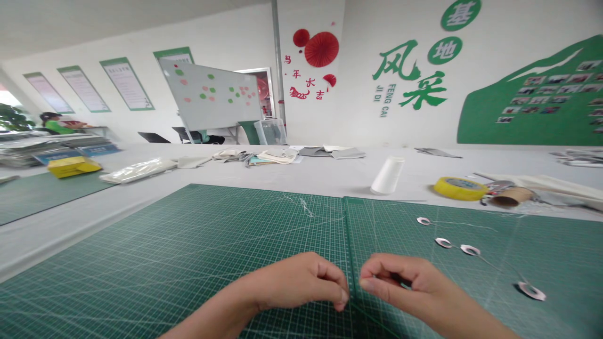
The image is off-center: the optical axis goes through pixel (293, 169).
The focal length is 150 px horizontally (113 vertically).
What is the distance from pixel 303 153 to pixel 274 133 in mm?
2003

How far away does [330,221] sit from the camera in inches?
14.93

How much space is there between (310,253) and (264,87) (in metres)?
3.587

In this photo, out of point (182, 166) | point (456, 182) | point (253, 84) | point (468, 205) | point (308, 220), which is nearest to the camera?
point (308, 220)

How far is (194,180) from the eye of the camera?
662mm

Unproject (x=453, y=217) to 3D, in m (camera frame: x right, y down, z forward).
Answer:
(0.429, 0.172, 0.390)

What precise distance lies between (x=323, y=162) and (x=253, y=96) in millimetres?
2582

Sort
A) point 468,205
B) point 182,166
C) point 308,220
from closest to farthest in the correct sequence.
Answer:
point 308,220 < point 468,205 < point 182,166

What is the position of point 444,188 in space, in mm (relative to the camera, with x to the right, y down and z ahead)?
(513, 87, 495)

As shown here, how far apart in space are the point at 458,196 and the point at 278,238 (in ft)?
1.955

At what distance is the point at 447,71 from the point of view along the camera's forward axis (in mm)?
2080

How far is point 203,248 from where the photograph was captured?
31.9 cm

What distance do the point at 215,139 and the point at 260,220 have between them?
4456mm

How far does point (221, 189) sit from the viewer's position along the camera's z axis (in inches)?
22.22

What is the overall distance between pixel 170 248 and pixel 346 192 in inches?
20.37

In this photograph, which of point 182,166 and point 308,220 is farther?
point 182,166

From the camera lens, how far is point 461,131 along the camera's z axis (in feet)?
8.549

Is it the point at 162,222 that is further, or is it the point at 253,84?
the point at 253,84

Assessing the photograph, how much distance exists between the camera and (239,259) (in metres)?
0.290

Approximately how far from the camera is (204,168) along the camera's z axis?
821 mm

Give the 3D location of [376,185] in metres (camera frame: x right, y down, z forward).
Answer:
(0.281, 0.073, 0.493)

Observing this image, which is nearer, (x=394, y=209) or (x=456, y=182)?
(x=394, y=209)

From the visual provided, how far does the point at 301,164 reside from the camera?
777 millimetres
